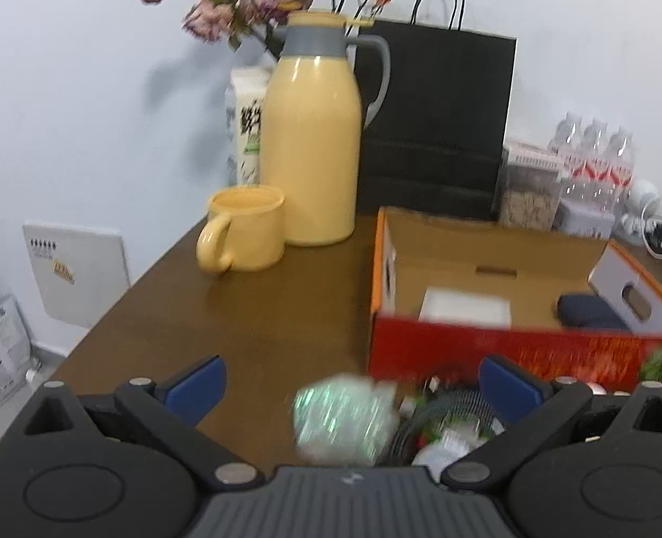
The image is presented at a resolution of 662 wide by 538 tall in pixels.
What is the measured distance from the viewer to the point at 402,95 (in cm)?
58.2

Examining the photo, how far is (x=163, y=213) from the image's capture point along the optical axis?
33.90 inches

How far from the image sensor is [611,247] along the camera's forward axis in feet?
1.45

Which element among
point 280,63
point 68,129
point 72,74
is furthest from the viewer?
point 68,129

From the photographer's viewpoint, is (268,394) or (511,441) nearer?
(511,441)

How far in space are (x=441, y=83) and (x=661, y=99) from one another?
1.716 ft

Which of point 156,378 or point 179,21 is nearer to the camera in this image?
point 156,378

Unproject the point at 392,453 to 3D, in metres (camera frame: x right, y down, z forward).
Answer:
(0.037, 0.116, 0.229)

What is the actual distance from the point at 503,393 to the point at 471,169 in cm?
55.8

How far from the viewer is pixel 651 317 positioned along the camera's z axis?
338 mm

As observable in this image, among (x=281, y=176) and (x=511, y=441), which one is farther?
(x=281, y=176)

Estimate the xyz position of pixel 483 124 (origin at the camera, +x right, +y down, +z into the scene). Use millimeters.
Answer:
(240, -229, 570)

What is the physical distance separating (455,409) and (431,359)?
0.06m

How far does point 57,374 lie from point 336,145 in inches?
16.35

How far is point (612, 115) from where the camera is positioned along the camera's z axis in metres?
0.61

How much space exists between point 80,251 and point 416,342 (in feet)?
3.29

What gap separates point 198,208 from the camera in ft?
2.76

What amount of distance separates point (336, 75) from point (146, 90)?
50.5 cm

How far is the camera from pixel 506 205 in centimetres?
61.7

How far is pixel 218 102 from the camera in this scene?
727 mm

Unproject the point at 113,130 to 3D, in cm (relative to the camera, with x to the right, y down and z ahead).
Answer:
(-50.8, -31.5, 78.3)

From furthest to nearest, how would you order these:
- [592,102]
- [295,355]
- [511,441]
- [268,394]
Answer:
[592,102]
[295,355]
[268,394]
[511,441]

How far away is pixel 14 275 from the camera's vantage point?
105.5 cm
